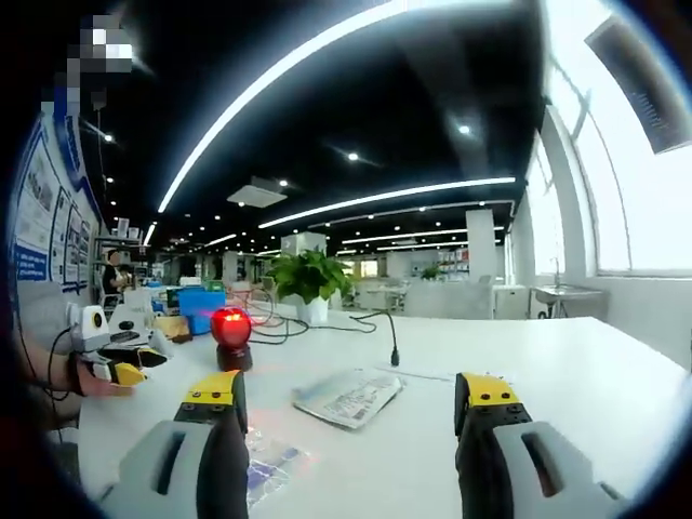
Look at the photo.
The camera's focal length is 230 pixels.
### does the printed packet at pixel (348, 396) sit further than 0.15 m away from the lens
Yes

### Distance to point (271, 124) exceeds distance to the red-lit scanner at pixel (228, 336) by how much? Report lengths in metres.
Depth difference is 2.03 m.

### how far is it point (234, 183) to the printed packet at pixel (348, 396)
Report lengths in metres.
It comes to 4.50 m.

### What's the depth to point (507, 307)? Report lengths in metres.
I'd say 2.34 m.

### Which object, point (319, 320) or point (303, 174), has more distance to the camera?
Point (303, 174) is further away.

